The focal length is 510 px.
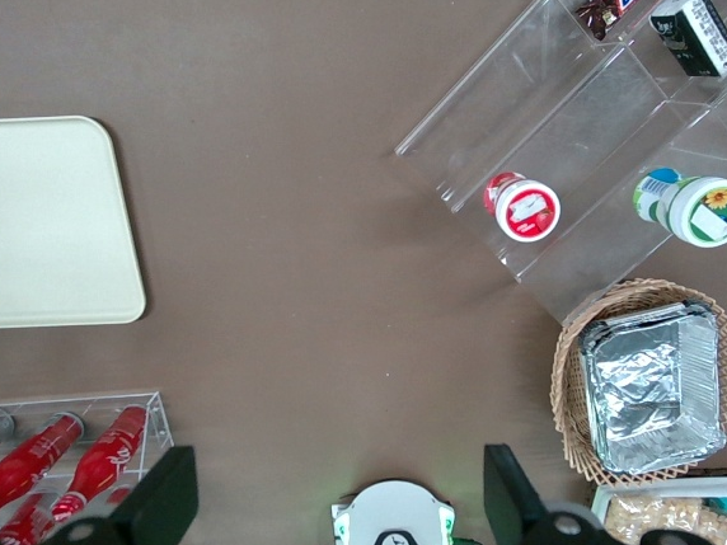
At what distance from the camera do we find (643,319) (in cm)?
58.0

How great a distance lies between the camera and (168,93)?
0.58m

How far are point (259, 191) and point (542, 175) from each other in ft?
1.12

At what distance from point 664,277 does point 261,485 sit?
645 mm

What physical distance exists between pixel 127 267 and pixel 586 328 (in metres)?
0.57

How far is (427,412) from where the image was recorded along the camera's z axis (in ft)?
2.37

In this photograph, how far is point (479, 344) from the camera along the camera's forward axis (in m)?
0.68

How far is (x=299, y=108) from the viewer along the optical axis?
0.59 metres

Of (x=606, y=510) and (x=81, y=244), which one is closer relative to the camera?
(x=81, y=244)

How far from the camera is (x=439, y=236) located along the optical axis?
2.069 ft

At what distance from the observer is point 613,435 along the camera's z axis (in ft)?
2.03

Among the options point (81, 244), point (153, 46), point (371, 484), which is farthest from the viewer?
point (371, 484)

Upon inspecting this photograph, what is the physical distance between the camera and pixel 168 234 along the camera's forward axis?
639mm

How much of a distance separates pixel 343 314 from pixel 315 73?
0.30 meters

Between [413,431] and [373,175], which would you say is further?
[413,431]

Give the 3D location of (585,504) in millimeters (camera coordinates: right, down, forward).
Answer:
(346, 363, 780)

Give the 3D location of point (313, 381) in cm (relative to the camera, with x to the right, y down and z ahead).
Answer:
(-7.0, 15.3, 70.7)
